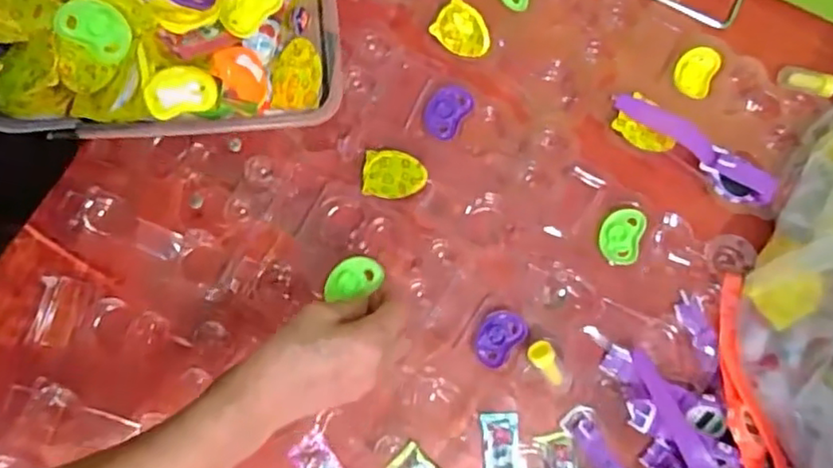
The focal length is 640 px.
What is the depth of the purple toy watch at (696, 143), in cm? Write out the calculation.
Edge pixels: (615, 97), (773, 200)
Physical size ≈ 15.8 cm
Apparent size = √((773 - 615)² + (200 - 97)²) = 189 px
Depth = focal length · physical size / apparent size = 640 · 15.8 / 189 = 53.5 cm
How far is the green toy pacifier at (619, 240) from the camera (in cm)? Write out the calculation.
Edge pixels: (623, 207), (623, 266)
Physical size ≈ 4.8 cm
Apparent size = 266 - 207 = 59 px
Depth = focal length · physical size / apparent size = 640 · 4.8 / 59 = 52.1 cm
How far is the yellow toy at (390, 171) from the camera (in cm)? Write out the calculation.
Edge pixels: (360, 176), (428, 176)
Physical size ≈ 5.6 cm
Apparent size = 428 - 360 = 68 px
Depth = focal length · physical size / apparent size = 640 · 5.6 / 68 = 52.7 cm
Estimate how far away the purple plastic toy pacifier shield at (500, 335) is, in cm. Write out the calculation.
Edge pixels: (521, 316), (478, 360)
Physical size ≈ 4.9 cm
Apparent size = √((521 - 478)² + (360 - 316)²) = 62 px
Depth = focal length · physical size / apparent size = 640 · 4.9 / 62 = 50.6 cm
